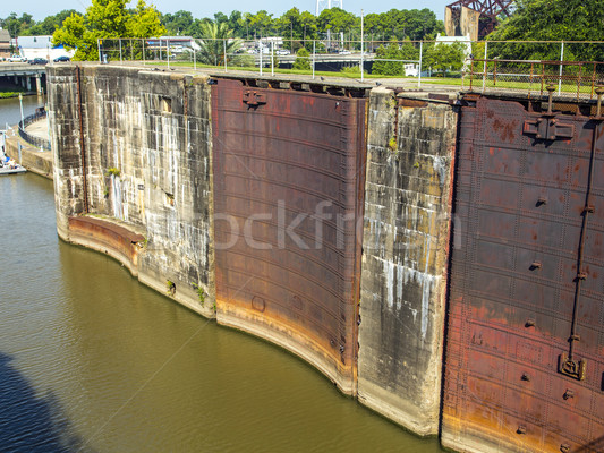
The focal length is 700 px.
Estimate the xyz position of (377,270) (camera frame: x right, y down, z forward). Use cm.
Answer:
(196, 112, 1812)

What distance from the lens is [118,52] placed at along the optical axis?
39619 mm

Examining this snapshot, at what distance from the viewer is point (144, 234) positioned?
29250 millimetres

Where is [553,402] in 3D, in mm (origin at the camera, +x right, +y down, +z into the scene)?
(5390, 3775, 15057)

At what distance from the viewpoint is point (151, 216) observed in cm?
2705

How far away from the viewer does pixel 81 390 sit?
20.5m

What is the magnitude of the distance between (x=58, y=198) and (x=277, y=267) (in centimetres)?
1506

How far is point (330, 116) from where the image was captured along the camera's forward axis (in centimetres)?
1908

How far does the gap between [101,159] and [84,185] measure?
1.61 meters

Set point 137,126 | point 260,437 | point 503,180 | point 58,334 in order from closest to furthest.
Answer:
point 503,180
point 260,437
point 58,334
point 137,126

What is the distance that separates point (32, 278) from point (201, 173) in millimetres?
9578

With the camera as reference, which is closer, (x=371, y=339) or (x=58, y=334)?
(x=371, y=339)

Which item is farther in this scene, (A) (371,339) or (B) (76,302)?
(B) (76,302)

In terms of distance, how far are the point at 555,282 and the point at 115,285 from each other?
1848 cm

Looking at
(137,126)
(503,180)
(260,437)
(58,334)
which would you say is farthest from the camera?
(137,126)

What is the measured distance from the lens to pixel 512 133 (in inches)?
592

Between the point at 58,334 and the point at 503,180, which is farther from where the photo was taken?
the point at 58,334

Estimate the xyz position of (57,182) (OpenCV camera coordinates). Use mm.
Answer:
(-11297, -2014, 32496)

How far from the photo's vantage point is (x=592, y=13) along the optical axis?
75.2ft

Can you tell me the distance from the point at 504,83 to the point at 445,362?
7025 mm

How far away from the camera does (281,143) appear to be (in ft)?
69.1

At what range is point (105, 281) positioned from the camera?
2855 centimetres

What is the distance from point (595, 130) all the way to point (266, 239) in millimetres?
11194
